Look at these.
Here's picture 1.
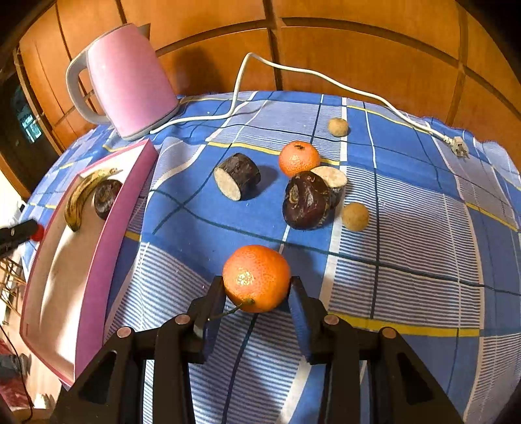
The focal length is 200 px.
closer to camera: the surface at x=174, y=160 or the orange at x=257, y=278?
orange at x=257, y=278
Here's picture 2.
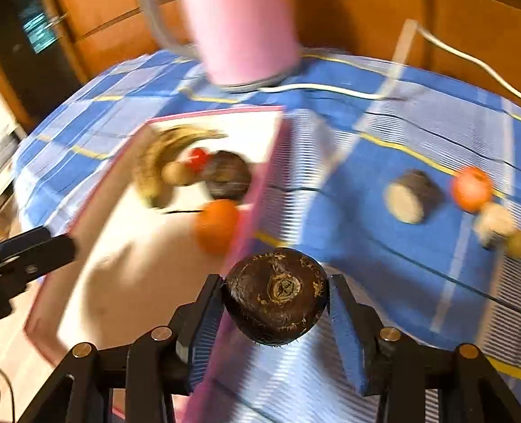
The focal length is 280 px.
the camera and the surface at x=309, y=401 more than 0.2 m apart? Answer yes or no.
No.
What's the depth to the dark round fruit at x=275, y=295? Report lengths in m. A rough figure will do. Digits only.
0.10
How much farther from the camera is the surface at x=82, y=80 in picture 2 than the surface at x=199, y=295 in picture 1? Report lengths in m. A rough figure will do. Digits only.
1.39
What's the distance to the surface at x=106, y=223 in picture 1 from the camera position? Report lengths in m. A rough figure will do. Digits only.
0.14
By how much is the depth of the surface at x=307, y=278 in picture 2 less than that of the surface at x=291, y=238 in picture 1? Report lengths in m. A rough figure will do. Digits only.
0.04
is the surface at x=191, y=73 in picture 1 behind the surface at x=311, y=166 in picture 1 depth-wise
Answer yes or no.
Yes.
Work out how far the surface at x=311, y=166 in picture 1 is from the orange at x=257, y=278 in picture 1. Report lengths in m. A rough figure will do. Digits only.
0.11
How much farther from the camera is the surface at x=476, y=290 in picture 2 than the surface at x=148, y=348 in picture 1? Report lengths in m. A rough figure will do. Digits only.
0.08
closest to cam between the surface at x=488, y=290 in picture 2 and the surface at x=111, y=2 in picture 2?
surface at x=488, y=290 in picture 2
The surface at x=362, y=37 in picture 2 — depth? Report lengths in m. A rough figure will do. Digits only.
0.37
